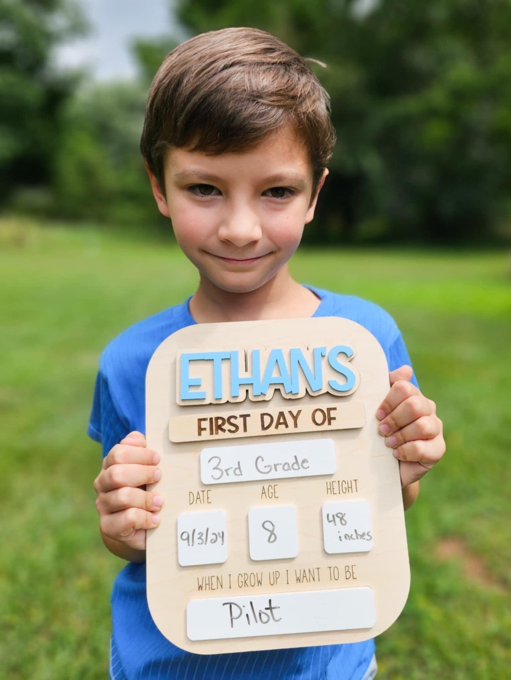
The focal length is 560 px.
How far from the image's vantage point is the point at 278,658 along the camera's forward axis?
1.01 metres

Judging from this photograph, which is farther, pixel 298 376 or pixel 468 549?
pixel 468 549

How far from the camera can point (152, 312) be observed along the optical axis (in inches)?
276

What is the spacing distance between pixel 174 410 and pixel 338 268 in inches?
453

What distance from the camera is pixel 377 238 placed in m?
21.9

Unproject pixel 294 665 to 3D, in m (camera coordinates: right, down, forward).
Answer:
(0.07, 0.59, 1.02)

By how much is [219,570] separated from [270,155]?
0.68m

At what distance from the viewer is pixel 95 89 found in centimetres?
3231

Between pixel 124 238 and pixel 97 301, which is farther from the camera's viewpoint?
pixel 124 238

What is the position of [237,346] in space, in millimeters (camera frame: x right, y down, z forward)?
(-30, 11, 950)

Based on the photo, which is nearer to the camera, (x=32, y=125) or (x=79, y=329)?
(x=79, y=329)

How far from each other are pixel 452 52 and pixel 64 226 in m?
15.8

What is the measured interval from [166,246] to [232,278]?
711 inches

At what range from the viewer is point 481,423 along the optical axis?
11.6 feet

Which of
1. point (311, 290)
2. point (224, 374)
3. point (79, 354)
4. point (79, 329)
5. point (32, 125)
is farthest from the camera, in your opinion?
point (32, 125)

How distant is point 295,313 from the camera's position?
116cm

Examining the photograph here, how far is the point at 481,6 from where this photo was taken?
21.2 metres

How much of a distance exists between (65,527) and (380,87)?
22.6m

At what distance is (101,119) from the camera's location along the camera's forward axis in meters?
30.9

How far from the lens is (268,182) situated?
0.93m

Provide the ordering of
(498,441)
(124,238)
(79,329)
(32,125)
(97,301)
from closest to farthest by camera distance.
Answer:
(498,441), (79,329), (97,301), (124,238), (32,125)

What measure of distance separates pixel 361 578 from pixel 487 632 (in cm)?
140

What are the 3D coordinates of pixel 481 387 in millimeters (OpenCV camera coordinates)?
(1690, 354, 4191)
